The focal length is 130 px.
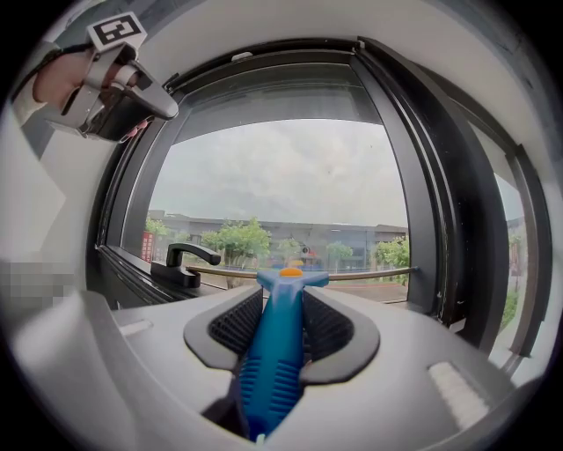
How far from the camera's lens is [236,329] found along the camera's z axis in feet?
0.20

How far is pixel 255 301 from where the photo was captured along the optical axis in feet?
0.28

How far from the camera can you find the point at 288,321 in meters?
0.08

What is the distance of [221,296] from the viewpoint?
2.77 inches

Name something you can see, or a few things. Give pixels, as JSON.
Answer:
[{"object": "blue handle", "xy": [277, 352]}, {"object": "blade", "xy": [361, 275]}]

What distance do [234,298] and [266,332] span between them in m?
0.03

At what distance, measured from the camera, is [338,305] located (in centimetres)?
6.4

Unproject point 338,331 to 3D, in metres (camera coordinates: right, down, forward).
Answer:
(0.029, 0.057, 0.056)

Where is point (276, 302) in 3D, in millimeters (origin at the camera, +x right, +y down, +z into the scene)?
(-5, 61, 93)

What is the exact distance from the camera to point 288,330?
0.07 meters

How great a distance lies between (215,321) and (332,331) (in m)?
0.06

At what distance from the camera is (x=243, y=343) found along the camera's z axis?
67 mm

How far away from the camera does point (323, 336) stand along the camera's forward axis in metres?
0.07
